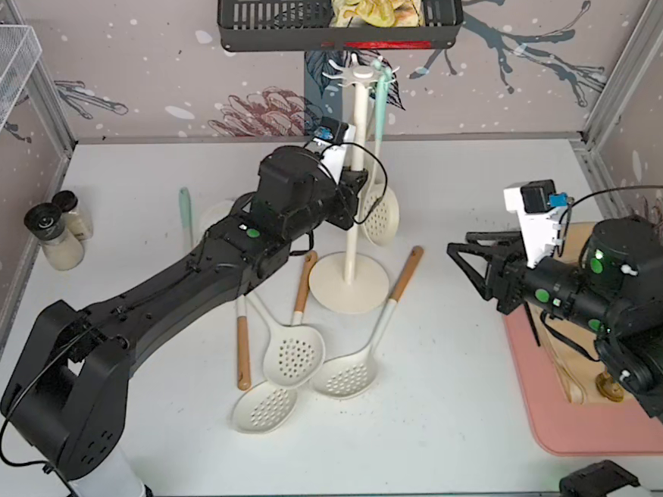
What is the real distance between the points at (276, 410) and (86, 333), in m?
0.438
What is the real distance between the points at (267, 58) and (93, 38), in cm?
34.9
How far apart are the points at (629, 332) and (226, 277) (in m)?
0.402
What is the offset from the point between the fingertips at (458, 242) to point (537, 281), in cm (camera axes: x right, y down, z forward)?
6.0, 3.2, -9.5
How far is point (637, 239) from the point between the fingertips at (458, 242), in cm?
21.4
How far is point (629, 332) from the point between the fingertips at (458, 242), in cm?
21.5
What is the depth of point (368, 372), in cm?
87.8
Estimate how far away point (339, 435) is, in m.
0.839
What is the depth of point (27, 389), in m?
0.470
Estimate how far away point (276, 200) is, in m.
0.634
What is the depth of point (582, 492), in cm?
65.6
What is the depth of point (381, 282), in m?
0.969
